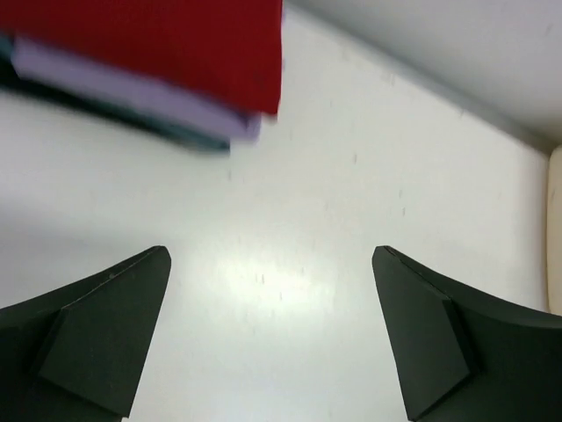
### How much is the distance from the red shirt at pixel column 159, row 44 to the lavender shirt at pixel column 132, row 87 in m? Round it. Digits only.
0.04

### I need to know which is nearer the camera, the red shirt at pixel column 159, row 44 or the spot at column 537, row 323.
spot at column 537, row 323

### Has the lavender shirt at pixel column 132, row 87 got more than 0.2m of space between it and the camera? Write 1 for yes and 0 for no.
1

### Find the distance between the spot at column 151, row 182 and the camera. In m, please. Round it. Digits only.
0.36

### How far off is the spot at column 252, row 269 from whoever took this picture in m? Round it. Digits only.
0.39

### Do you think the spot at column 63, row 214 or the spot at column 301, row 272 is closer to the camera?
spot at column 63, row 214

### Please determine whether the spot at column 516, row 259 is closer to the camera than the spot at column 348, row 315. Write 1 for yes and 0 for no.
0

